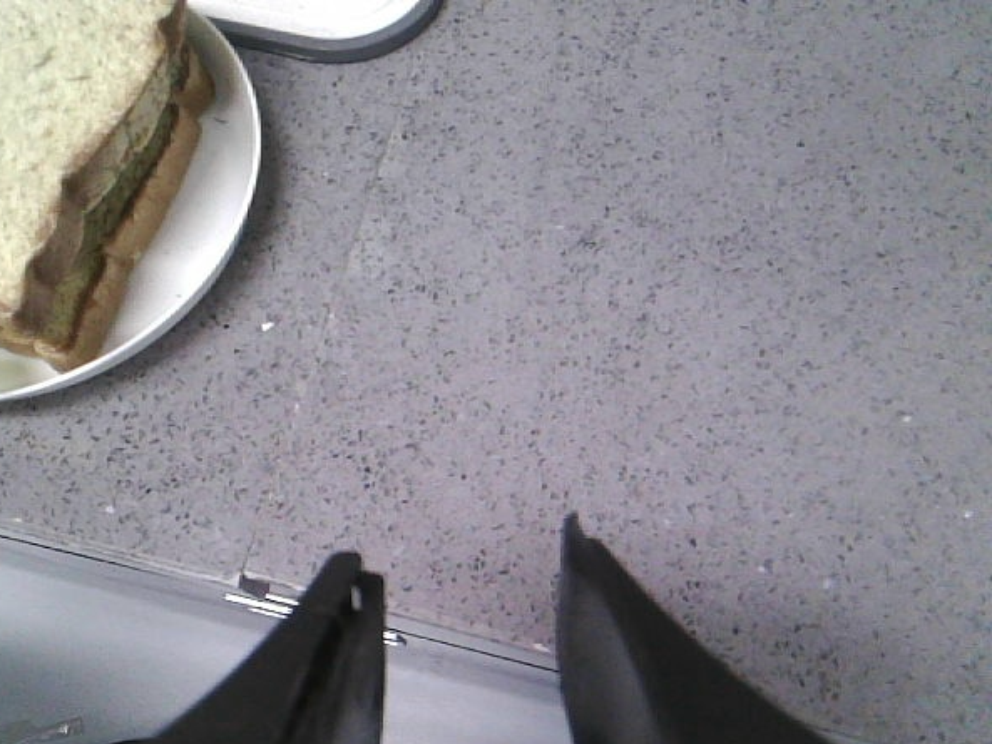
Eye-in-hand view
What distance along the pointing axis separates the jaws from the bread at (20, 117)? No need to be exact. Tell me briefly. Approx. 19 centimetres.
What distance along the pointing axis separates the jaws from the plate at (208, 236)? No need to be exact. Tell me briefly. Approx. 19 centimetres.
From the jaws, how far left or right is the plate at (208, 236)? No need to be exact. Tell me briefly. For the plate at (208, 236): 9 centimetres to the left.
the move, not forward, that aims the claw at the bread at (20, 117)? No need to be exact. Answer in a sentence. Go 15 centimetres to the left and 6 centimetres up.
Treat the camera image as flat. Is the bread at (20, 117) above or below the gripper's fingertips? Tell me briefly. In the camera image, the bread at (20, 117) is above the gripper's fingertips.
